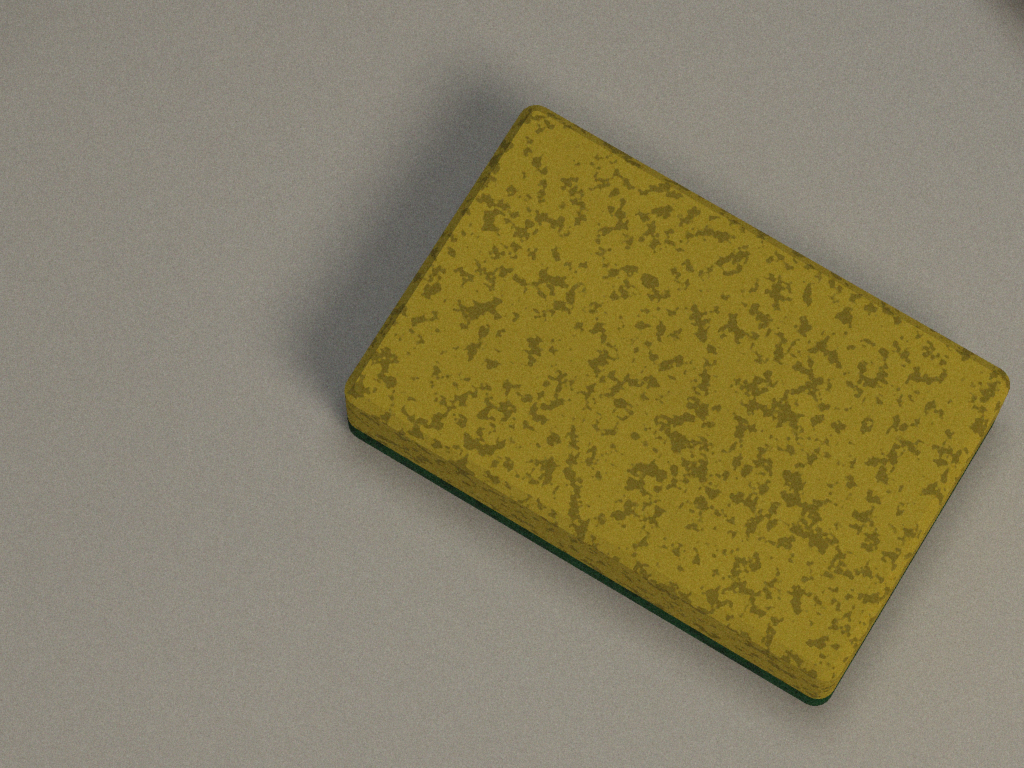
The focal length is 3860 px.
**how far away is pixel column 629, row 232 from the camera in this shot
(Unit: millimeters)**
Approx. 781 millimeters

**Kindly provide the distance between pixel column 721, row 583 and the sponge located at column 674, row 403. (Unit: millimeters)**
Approx. 38 millimeters

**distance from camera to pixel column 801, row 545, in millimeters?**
Approx. 762 millimeters

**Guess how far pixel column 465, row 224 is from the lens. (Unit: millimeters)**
Approx. 781 millimeters

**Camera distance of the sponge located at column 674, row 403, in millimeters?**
Approx. 770 millimeters

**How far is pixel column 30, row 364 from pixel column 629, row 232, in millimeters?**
Approx. 128 millimeters

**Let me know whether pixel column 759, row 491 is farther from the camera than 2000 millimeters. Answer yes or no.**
No

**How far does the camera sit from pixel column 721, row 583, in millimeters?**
Approx. 760 millimeters

